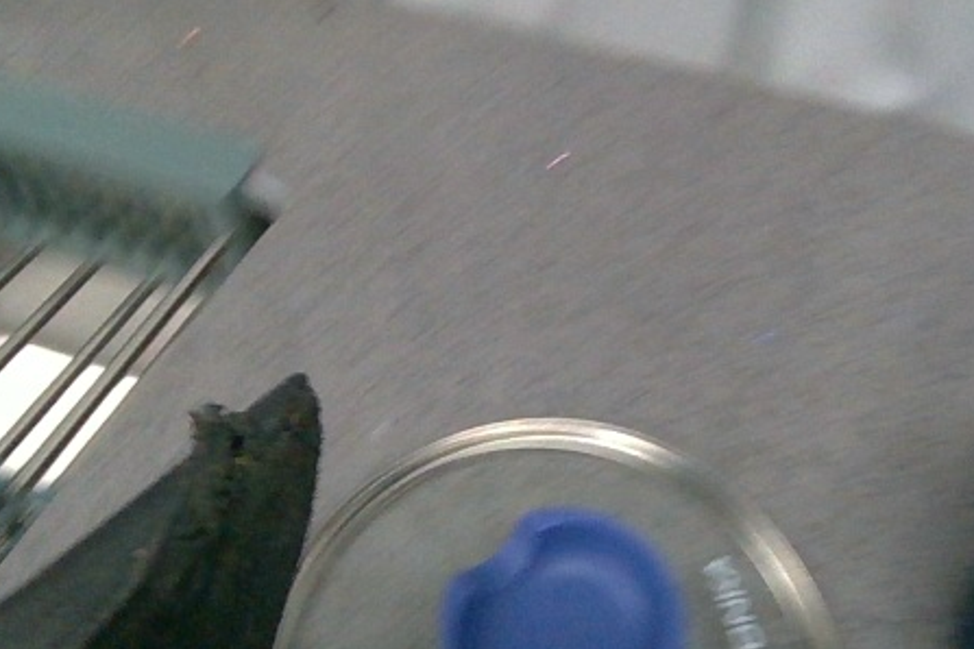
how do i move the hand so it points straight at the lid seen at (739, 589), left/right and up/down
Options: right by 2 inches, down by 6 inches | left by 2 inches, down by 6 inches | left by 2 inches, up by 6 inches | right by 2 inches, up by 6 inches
right by 2 inches, down by 6 inches
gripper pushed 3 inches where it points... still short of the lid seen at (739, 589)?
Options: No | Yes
Yes
